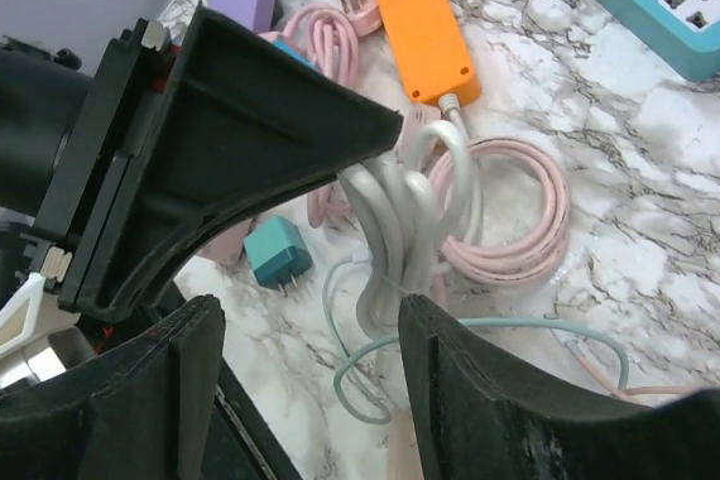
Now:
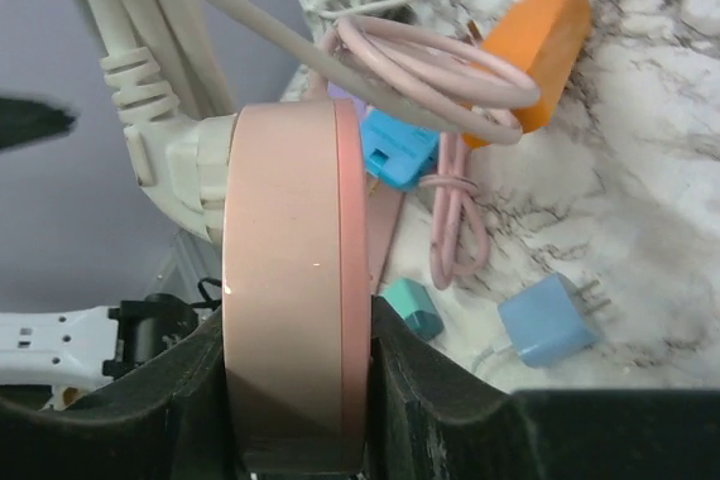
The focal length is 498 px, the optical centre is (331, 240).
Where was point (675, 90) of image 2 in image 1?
[518, 71]
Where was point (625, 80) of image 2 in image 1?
[482, 57]
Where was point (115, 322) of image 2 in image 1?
out of view
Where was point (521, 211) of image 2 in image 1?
hidden
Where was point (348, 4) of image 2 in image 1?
out of view
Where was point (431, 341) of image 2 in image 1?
[300, 276]
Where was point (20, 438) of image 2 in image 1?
on the gripper
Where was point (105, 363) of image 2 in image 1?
out of view
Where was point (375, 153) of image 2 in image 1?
hidden
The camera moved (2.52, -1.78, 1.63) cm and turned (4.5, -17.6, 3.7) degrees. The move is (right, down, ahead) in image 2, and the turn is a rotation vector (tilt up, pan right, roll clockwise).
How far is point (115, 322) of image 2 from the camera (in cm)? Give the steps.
Same point in image 1: out of view, so can't triangulate
Estimated depth ≈ 41.3 cm
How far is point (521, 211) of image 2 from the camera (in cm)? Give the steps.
Same point in image 1: hidden, so can't triangulate
Estimated depth ≈ 34.4 cm
